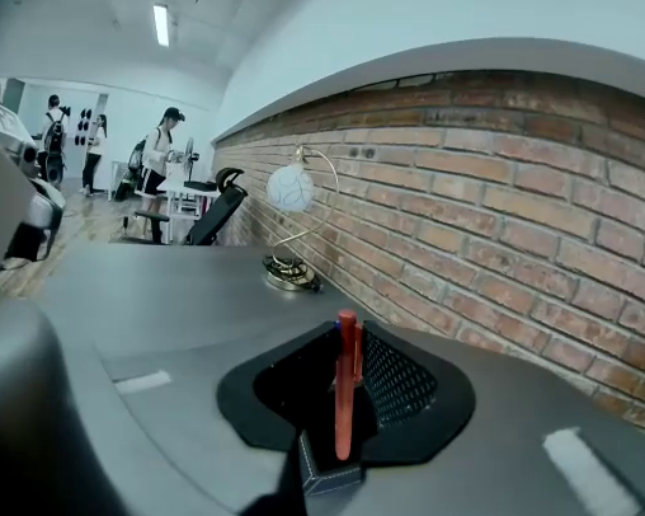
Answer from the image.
* **more distant of the red pen near (345,387) / point (352,163):** Point (352,163)
* **point (304,313) depth value:** 48.1 centimeters
* **farther from camera (point (207,173) vs point (373,146)):** Point (207,173)
* **the red pen near (345,387) distance from point (382,362):** 4.7 centimeters
* **farther one between point (530,209) and point (377,353):** Point (530,209)
* **point (382,362) distance from viewpoint:** 8.9 centimeters
* **point (377,353) → point (304,313) length:** 40.4 centimeters
